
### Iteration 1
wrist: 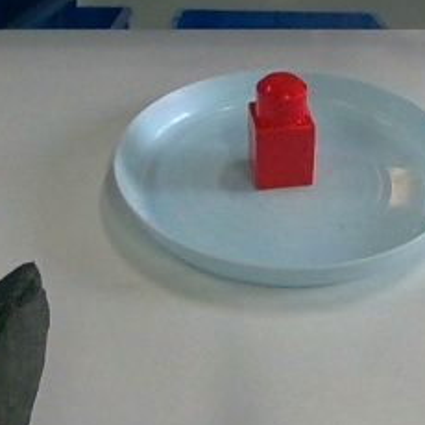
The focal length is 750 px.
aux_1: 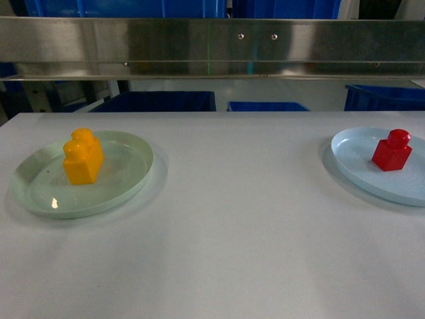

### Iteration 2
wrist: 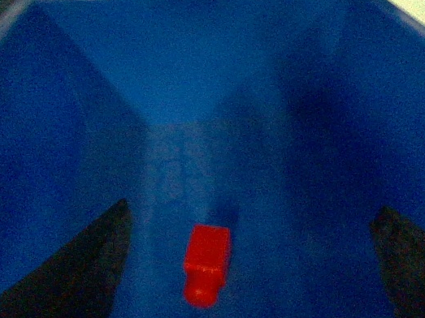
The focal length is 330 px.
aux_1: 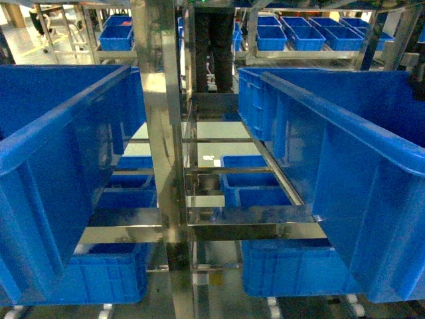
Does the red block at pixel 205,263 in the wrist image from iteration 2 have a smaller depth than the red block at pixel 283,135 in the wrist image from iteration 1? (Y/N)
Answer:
Y
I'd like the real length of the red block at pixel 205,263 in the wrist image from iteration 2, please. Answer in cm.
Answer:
6
